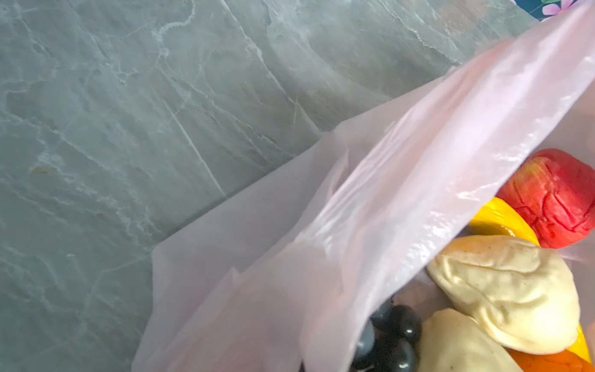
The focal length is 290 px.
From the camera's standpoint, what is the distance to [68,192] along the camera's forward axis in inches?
5.86

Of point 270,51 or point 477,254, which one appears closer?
point 477,254

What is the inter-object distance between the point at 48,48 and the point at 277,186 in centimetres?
13.6

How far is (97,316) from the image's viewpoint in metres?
0.138

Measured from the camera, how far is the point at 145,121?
0.169 meters

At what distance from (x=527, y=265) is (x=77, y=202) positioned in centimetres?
24.0

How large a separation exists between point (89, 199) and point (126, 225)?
0.066ft

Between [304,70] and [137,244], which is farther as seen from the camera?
[304,70]

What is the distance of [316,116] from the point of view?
0.205m

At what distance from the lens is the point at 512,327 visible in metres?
0.149

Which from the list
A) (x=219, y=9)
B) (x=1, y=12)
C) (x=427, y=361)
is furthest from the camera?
(x=219, y=9)

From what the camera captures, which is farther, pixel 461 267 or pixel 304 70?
pixel 304 70

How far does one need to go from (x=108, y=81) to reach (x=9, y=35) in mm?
46

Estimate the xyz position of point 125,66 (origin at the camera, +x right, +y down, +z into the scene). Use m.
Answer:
(-0.096, -0.064, 0.175)

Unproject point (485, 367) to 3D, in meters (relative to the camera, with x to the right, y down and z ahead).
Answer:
(0.089, 0.080, 0.127)

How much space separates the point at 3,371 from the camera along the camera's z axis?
12.5 centimetres

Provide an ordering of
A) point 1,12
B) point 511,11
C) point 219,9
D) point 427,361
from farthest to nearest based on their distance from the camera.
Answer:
1. point 511,11
2. point 219,9
3. point 1,12
4. point 427,361

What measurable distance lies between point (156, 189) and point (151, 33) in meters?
0.093

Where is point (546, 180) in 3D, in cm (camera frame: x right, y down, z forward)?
(17.2, -0.4, 18.2)

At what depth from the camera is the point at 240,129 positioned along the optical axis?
18.5 cm

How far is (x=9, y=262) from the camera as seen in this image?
13.5 centimetres

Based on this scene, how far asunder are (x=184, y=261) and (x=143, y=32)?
13.1 centimetres

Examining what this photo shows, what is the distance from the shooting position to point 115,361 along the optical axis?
0.135 metres
